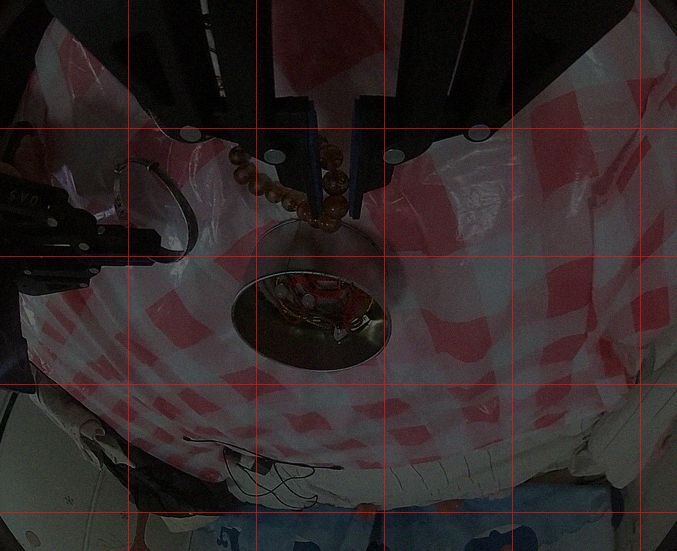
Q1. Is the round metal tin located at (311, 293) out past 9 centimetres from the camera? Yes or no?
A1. yes

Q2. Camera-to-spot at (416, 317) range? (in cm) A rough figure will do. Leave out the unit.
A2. 21

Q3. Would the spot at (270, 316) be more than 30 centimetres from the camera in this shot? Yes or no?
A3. no

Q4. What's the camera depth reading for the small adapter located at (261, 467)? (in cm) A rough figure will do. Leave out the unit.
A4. 56

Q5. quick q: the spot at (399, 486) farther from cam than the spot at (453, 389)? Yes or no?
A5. yes

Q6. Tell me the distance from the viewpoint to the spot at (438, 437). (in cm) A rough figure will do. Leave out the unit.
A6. 35

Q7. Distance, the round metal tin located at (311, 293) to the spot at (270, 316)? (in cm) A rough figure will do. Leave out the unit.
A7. 4

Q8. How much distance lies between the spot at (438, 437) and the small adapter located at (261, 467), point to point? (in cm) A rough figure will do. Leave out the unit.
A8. 47

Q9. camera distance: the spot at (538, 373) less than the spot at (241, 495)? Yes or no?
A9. yes

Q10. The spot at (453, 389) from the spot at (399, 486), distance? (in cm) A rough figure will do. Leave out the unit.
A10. 48

